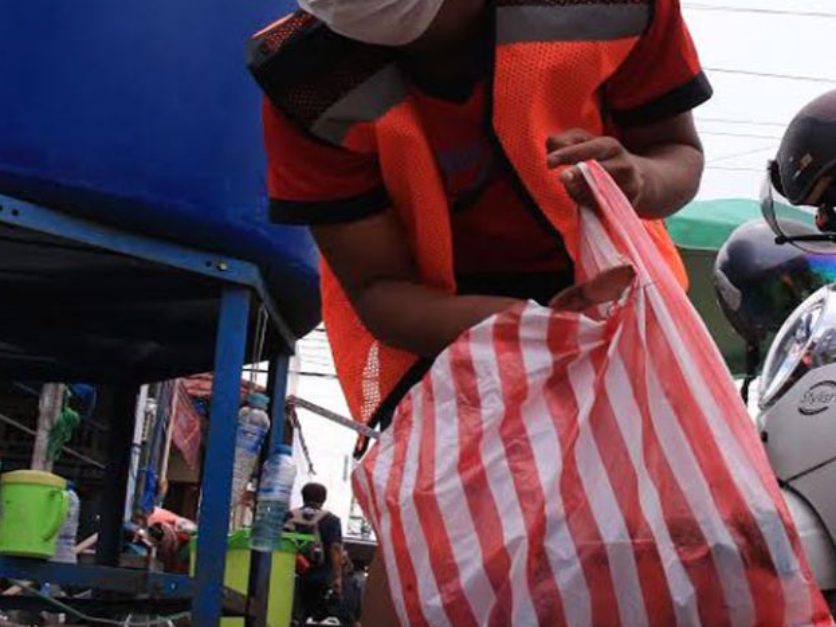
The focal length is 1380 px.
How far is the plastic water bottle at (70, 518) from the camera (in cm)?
498.8
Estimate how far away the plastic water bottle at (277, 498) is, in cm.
467.6
